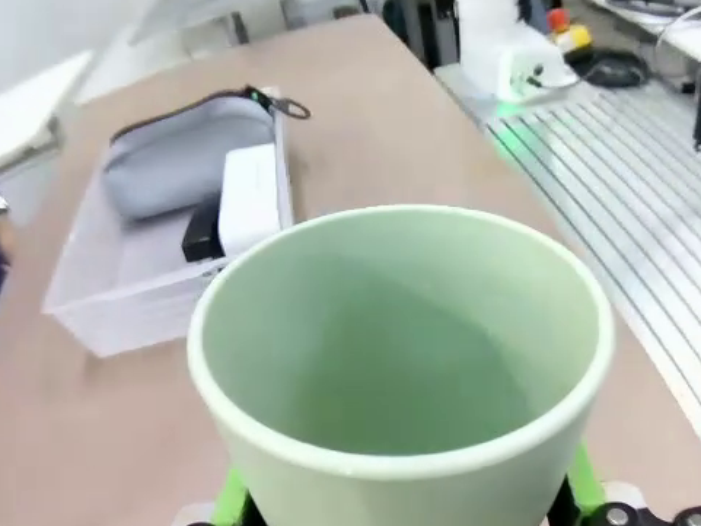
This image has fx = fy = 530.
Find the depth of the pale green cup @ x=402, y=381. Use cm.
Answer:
14.1 cm
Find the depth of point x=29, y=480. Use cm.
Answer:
34.7 cm
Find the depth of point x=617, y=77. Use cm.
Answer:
85.2 cm
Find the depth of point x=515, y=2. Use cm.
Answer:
77.2 cm
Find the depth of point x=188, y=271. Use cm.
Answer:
37.7 cm
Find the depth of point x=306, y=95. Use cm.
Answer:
72.1 cm
